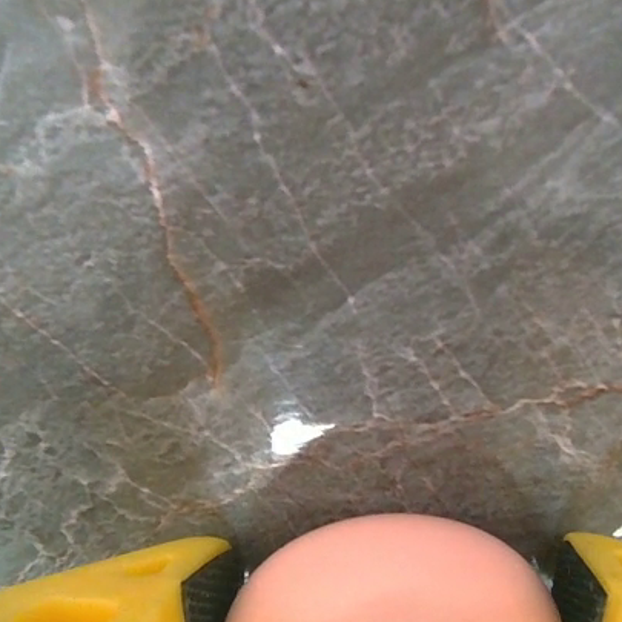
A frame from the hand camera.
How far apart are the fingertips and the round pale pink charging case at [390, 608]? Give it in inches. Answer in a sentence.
Right now, the round pale pink charging case is 0.7 in from the gripper tips.

